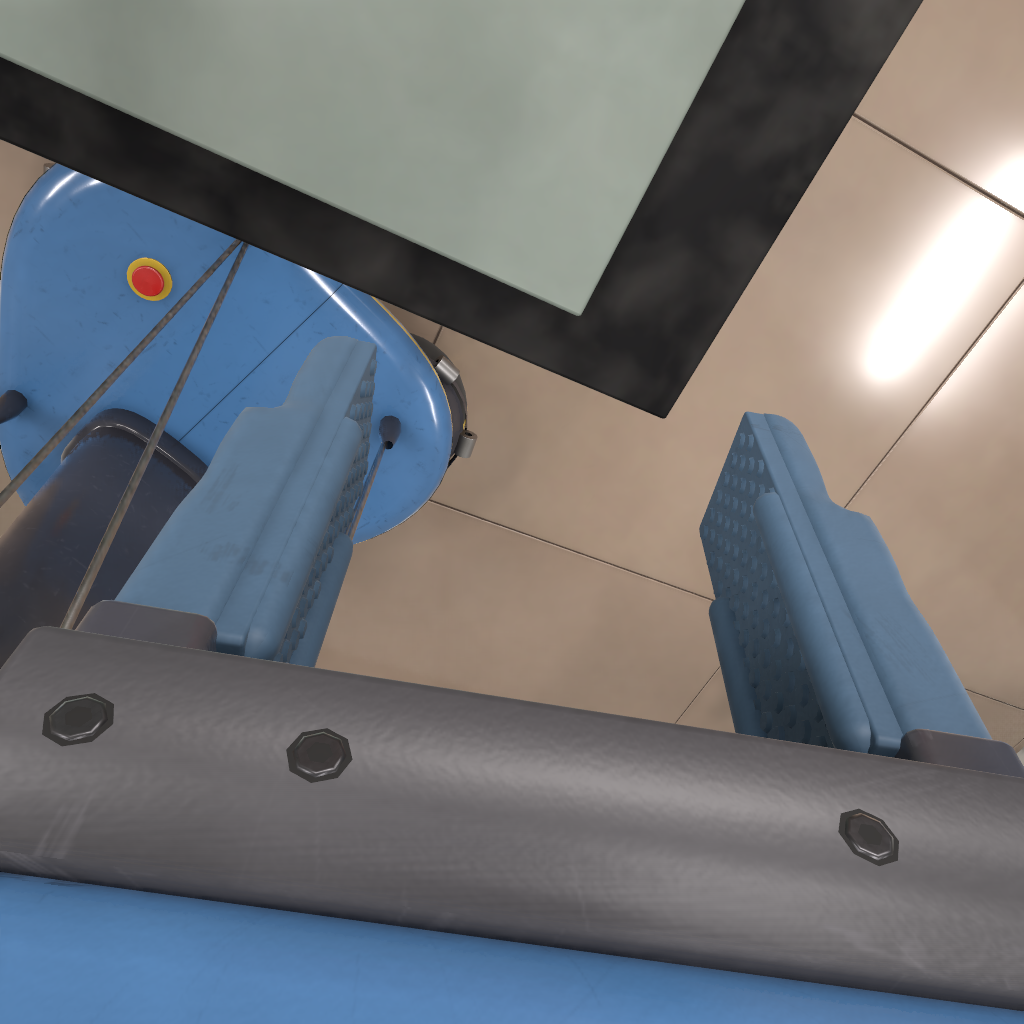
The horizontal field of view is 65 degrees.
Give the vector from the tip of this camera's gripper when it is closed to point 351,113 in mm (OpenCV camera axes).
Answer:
(-66, -134, 144)

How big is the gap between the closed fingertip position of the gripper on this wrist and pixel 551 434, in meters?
1.194

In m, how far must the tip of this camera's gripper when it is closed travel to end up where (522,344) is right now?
0.215

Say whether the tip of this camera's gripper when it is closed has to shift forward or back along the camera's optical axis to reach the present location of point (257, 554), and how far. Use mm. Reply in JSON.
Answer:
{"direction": "back", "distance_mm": 60}

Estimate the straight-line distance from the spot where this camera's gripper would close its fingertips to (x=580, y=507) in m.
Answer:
1.274

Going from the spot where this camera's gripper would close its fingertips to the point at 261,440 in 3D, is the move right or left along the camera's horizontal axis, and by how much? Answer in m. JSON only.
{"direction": "left", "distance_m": 0.041}

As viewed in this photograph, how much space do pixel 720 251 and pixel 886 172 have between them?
1003 millimetres

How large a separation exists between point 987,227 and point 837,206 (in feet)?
0.797

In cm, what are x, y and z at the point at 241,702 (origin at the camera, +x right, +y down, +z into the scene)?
(-2.1, 1.5, 6.3)

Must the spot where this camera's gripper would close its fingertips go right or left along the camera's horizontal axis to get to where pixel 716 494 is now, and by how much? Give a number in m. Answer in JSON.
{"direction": "right", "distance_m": 0.032}

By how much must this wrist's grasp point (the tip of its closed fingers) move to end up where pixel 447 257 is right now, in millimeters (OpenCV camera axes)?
(-33, -91, 176)

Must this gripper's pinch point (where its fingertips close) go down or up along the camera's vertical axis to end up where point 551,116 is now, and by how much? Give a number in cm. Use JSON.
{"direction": "up", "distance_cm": 13.5}

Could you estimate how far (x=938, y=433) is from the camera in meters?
1.398

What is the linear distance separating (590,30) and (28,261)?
2.660 feet

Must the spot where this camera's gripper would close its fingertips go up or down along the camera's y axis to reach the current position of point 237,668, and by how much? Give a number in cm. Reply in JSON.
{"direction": "down", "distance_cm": 2.6}

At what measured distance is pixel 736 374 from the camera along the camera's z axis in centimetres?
130.7

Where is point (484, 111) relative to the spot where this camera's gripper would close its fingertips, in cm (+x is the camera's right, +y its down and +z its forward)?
(-1.7, -13.6, 14.7)

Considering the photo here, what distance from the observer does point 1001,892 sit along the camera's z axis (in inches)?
2.41

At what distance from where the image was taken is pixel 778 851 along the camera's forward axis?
6.1cm

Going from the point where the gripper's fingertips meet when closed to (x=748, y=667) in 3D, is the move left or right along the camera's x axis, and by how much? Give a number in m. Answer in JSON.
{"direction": "right", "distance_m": 0.030}
